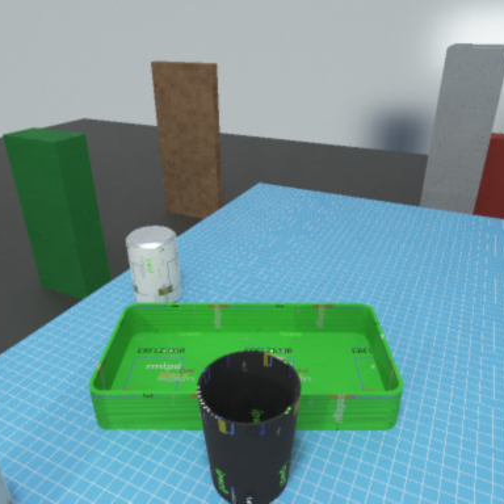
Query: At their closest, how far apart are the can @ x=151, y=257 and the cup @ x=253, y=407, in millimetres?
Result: 272
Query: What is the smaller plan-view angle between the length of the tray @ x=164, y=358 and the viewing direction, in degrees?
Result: 89
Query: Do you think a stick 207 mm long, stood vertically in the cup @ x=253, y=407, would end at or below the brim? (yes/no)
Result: no
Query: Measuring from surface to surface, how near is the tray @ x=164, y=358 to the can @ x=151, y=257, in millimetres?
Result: 60
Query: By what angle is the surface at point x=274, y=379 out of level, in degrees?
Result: 86
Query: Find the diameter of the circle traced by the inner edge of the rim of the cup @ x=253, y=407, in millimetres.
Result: 86
